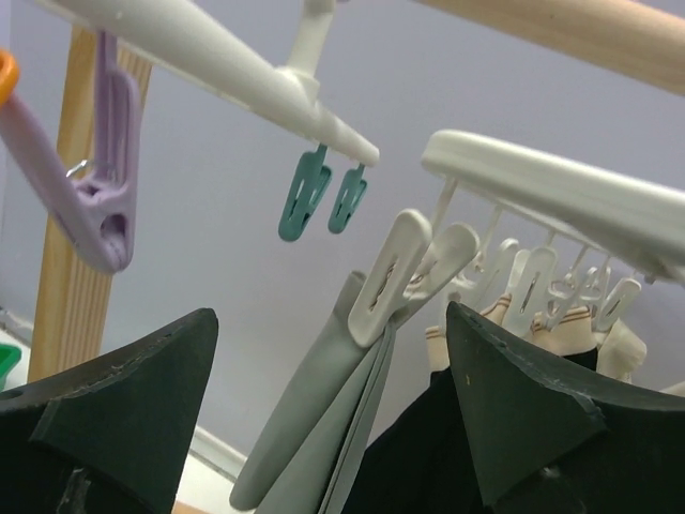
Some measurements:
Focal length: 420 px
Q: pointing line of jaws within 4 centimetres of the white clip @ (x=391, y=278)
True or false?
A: true
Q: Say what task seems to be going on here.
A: The gripper seems to be hanging laundry on a clip hanger or taking it down.
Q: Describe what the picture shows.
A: Two dark gripper fingers reach toward white hangers with purple, teal and white clips, some holding grey, black and beige fabric, in front of a plain pale wall.
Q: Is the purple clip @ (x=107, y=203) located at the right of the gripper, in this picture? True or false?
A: false
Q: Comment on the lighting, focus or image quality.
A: The lighting is dim and even, and the image looks a little soft and grainy.
